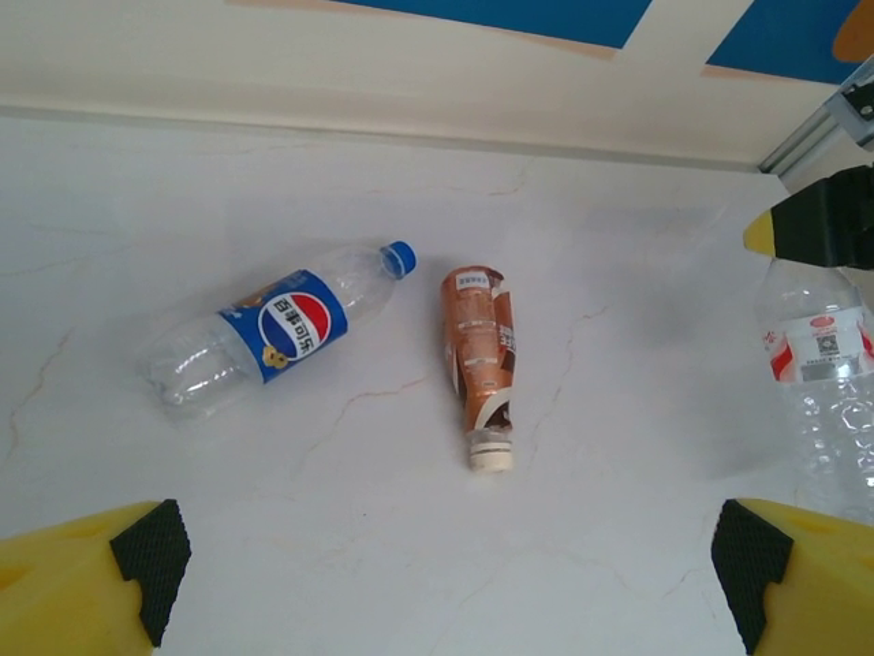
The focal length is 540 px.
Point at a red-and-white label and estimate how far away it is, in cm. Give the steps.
Position in the image: (817, 347)
Edge pixels: (813, 315), (824, 377)
Span in the image = sqrt((824 - 813)**2 + (377 - 315)**2) = 63 px
True span ~ 4.6 cm
Distance from the camera = focal length * true span / span in the image = 540 * 4.6 / 63 = 39.4 cm
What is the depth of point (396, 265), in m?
0.46
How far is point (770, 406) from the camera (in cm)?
55.6
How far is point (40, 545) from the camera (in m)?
0.07
